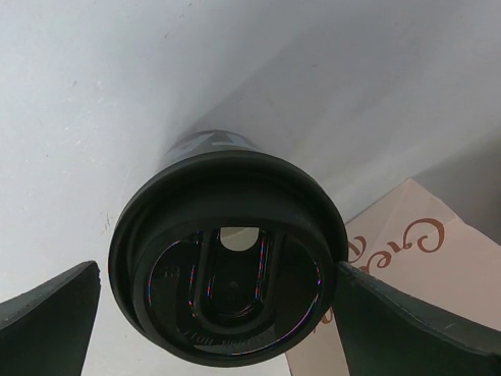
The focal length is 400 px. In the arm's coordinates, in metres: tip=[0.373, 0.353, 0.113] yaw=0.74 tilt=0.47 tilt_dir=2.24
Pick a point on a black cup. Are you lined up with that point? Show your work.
Black cup: at (230, 242)
Going straight down, the gripper lands at: (213, 266)
Gap right in the image ≈ 0.005 m
Gap up in the image ≈ 0.019 m
Image right, in the arm's axes = (cos(yaw), sin(yaw)) = (cos(0.74), sin(0.74)) = (0.738, 0.674)
Image up, in the arm's axes = (-sin(yaw), cos(yaw)) = (-0.674, 0.738)
Move = gap right · image right + gap up · image up = 0.005 · (0.738, 0.674) + 0.019 · (-0.674, 0.738) = (-0.009, 0.017) m
Goal = tip + move = (0.373, 0.353) + (-0.009, 0.017) = (0.364, 0.370) m
Distance to move = √((-0.009)² + 0.017²) = 0.019 m
Lined up (within 0.02 m)? 0.019 < 0.02, so yes
